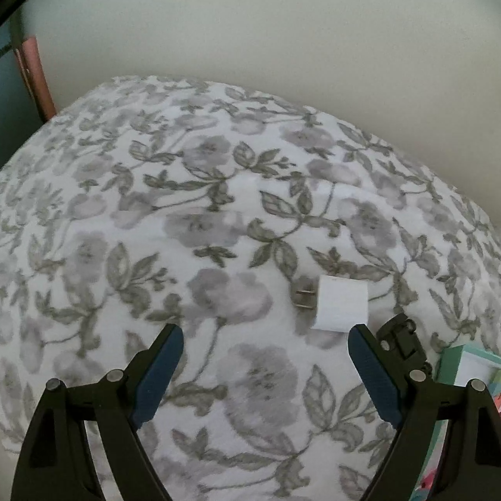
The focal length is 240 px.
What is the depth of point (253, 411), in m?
0.159
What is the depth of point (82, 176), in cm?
24.5
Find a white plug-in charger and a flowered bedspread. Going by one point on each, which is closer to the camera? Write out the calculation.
White plug-in charger: at (343, 308), depth ≈ 17.3 cm
Flowered bedspread: at (203, 237), depth ≈ 21.4 cm
Depths: 17.3 < 21.4
Closer: white plug-in charger
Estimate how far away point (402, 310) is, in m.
0.200
